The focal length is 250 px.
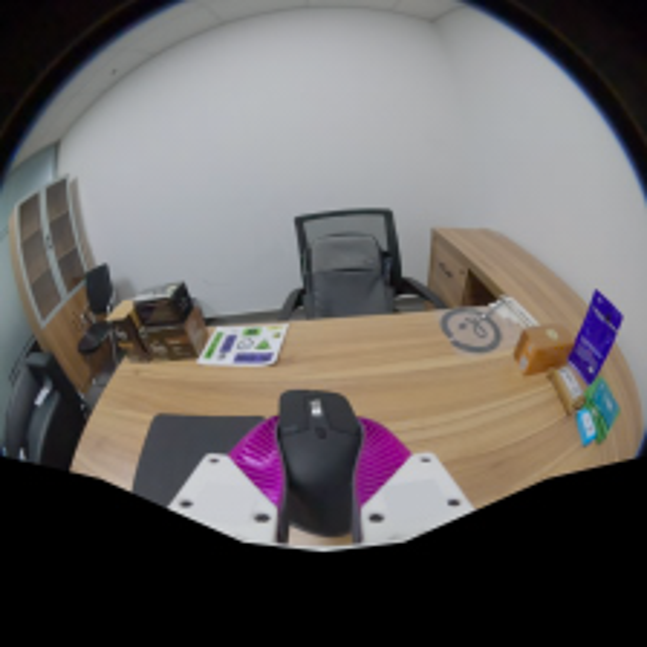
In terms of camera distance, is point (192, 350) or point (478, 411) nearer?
point (478, 411)

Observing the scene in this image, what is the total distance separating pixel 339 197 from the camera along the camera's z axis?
1450 millimetres

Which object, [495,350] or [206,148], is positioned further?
[206,148]

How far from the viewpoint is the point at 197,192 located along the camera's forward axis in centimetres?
138.2

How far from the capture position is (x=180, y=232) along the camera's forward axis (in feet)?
5.052

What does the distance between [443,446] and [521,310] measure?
1.609 feet

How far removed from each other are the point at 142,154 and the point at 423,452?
2.204 metres

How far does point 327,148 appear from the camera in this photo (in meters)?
1.262

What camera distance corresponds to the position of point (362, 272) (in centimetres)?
93.1

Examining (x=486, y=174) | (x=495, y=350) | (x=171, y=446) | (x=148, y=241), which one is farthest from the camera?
(x=148, y=241)

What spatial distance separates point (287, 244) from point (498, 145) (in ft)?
5.007

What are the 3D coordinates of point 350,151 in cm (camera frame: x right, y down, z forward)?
(16.3, -103.3, 126.9)

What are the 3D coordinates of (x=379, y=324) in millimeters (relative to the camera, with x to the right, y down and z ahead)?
(131, 6, 585)

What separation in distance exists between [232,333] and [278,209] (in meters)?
1.156

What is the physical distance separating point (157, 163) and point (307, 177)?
1.122 metres

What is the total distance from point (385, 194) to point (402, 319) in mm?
1170

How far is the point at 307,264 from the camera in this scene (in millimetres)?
1003

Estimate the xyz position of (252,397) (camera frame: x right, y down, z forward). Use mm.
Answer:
(-133, 139, 446)

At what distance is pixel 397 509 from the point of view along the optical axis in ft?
0.210

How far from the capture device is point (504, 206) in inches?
41.16

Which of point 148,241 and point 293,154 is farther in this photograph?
point 148,241

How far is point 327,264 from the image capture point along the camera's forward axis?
933 mm

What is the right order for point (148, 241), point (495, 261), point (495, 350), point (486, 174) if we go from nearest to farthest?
point (495, 350), point (495, 261), point (486, 174), point (148, 241)
